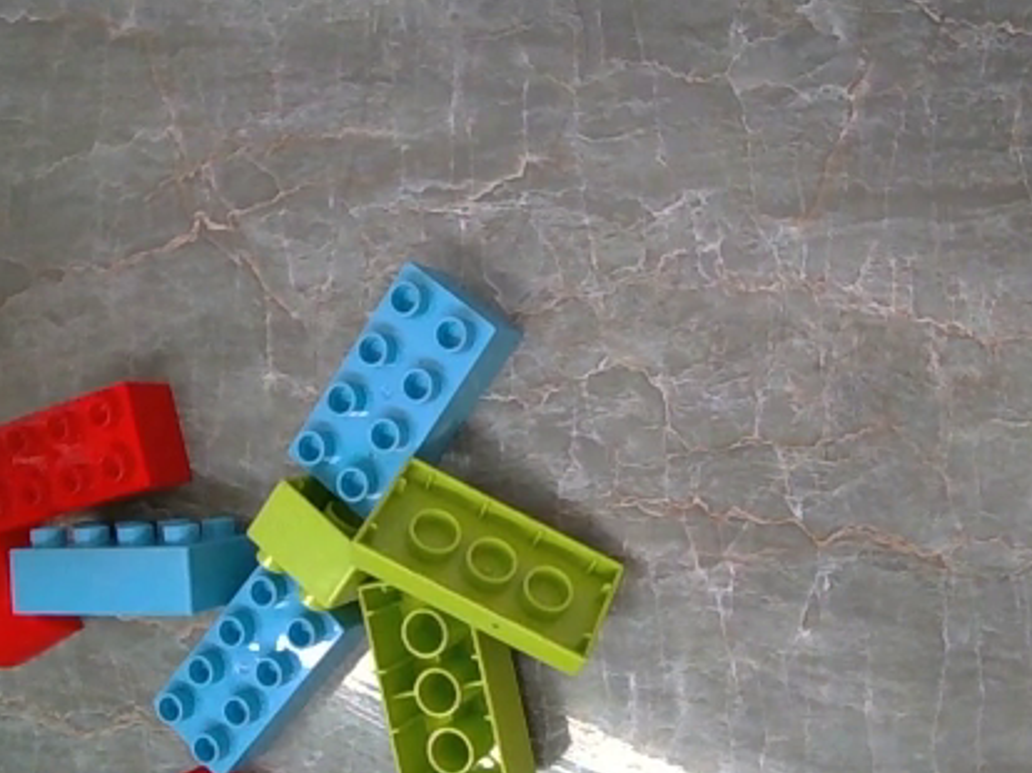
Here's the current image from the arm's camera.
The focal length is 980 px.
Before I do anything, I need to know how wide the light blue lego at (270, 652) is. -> About 3.3 centimeters.
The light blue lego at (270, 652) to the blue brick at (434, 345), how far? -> About 9.9 centimeters.
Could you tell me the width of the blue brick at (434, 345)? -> About 3.4 centimeters.
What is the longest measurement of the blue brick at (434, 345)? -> About 6.4 centimeters.
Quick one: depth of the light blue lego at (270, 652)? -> About 27.2 centimeters.
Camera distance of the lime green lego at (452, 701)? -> About 26.2 centimeters.
